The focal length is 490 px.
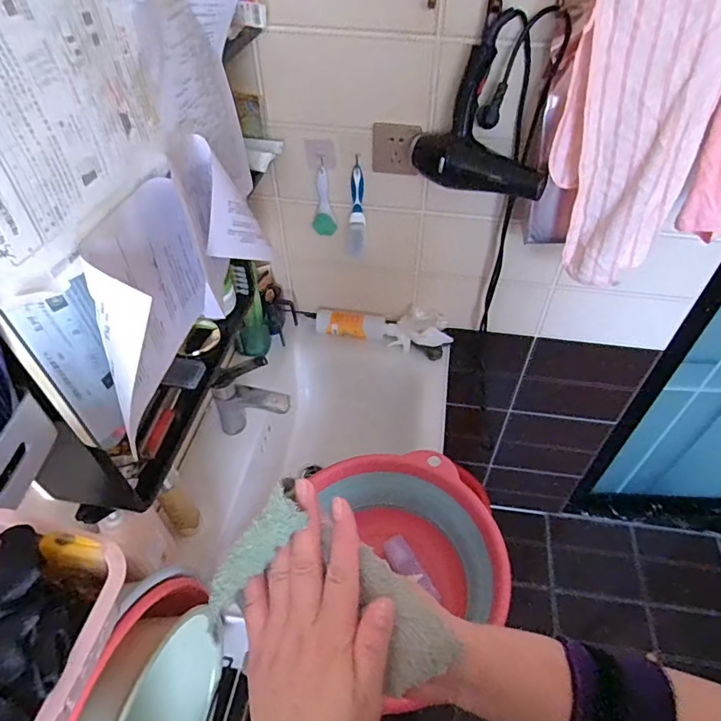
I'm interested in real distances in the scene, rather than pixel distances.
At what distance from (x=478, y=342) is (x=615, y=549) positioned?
42.50 inches

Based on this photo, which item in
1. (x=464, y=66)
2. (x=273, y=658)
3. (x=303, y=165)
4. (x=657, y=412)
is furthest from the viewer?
(x=657, y=412)

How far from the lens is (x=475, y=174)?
0.831 m

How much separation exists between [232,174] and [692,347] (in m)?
1.144

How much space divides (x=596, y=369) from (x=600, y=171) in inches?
25.95

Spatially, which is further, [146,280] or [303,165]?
[303,165]

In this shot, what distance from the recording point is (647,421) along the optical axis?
1452 millimetres

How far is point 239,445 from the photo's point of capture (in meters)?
1.009

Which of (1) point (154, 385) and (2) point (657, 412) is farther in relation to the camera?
(2) point (657, 412)

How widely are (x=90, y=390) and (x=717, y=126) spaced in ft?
2.768

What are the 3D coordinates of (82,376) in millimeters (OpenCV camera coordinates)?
(-262, 16, 475)

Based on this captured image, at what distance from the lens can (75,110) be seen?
39.1cm

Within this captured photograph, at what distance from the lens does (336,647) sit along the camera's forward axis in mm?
294

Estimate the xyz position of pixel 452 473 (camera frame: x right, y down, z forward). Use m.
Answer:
(0.155, 0.189, 0.808)

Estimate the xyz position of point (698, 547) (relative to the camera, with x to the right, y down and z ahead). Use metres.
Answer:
(1.230, 0.679, 1.714)

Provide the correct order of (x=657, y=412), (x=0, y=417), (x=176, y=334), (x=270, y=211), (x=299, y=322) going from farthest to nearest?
(x=657, y=412), (x=299, y=322), (x=270, y=211), (x=176, y=334), (x=0, y=417)

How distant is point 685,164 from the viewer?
68.9 cm

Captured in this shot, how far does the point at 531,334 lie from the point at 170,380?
836 mm

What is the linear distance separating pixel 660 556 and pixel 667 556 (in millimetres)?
28

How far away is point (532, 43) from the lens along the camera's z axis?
754mm

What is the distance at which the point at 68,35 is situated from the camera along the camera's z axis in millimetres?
377

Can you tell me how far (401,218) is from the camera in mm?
1009

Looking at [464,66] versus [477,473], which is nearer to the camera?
[464,66]
